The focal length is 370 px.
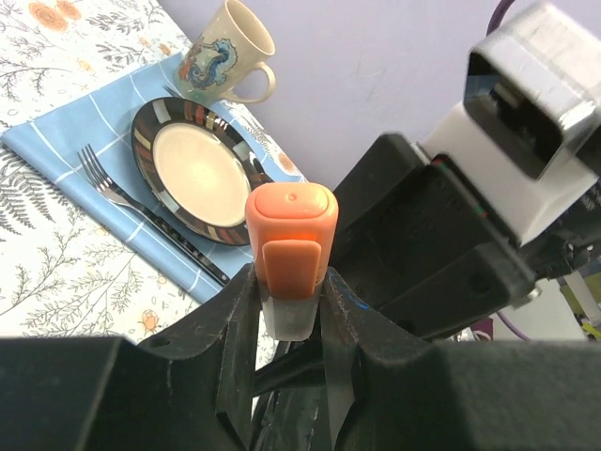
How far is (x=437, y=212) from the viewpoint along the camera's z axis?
14.8 cm

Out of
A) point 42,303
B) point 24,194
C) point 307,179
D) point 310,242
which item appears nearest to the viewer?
point 310,242

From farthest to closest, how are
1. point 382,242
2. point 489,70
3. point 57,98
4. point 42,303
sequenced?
1. point 57,98
2. point 42,303
3. point 382,242
4. point 489,70

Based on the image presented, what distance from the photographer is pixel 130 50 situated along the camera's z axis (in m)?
0.52

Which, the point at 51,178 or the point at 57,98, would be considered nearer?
the point at 51,178

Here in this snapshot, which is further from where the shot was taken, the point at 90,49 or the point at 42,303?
the point at 90,49

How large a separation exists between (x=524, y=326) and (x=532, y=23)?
9.742 ft

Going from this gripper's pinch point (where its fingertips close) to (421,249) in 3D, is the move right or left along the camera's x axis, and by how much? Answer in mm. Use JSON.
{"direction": "right", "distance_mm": 56}

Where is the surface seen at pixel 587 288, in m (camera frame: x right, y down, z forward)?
(0.611, 0.125, 0.756)

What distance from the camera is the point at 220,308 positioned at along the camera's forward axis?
96mm

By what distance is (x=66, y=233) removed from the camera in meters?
0.33

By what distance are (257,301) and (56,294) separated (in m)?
0.26

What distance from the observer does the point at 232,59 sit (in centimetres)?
50.6

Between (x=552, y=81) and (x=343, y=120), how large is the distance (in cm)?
62.7

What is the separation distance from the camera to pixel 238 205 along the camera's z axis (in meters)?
0.52

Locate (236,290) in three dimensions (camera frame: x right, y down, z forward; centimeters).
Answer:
(-1.7, 1.9, 11.1)

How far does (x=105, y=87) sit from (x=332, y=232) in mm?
440

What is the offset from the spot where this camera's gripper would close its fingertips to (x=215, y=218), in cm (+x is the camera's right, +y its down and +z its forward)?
(-9.8, -3.1, 32.2)

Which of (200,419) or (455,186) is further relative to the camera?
(455,186)

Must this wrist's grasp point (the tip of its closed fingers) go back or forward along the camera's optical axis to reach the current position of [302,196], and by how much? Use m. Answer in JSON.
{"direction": "back", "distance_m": 0.058}

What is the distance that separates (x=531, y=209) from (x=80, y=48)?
0.51 meters

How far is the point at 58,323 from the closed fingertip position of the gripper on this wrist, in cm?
24.4

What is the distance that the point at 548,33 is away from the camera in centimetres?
10.6

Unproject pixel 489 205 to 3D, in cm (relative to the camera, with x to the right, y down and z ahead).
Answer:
(7.7, -0.9, 14.3)

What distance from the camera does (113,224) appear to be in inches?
14.28

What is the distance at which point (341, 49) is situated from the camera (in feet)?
2.10

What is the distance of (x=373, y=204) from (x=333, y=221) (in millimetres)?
63
